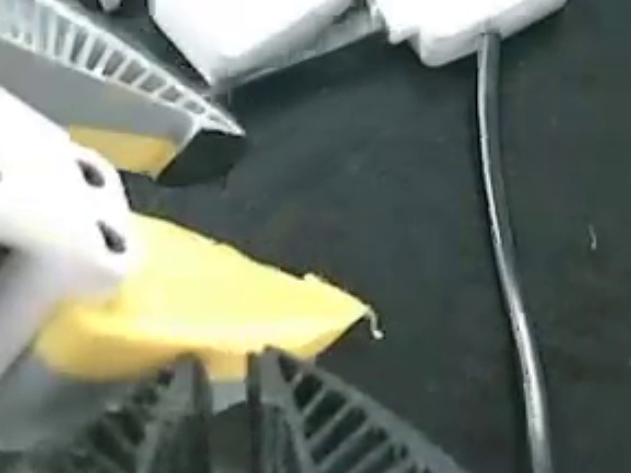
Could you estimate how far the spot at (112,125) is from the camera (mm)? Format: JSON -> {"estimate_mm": 150}
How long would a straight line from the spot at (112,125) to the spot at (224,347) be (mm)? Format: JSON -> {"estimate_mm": 43}
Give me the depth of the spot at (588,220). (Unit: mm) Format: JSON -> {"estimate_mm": 250}
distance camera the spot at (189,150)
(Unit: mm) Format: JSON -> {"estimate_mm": 158}
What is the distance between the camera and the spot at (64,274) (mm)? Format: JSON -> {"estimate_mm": 109}
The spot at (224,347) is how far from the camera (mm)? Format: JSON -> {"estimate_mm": 126}
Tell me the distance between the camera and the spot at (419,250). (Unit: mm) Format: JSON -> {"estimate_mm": 240}
